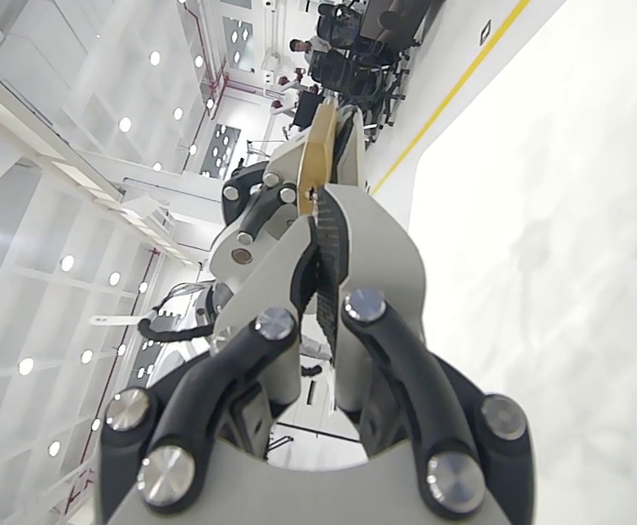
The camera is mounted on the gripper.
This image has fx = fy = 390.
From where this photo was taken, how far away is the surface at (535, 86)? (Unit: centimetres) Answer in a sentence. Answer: The camera is separated from the surface at (535, 86) by 36.1 centimetres.
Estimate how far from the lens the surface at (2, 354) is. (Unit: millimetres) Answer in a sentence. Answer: The camera is separated from the surface at (2, 354) by 3904 millimetres.
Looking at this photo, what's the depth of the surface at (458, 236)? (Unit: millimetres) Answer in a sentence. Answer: From the lens, the surface at (458, 236) is about 477 millimetres away.
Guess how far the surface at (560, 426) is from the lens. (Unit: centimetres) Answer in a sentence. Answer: The distance from the camera to the surface at (560, 426) is 26.5 centimetres.
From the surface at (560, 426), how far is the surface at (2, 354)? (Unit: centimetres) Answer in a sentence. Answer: The segment joining the surface at (560, 426) and the surface at (2, 354) has a length of 511.2 centimetres.
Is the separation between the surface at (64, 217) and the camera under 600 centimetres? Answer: Yes.
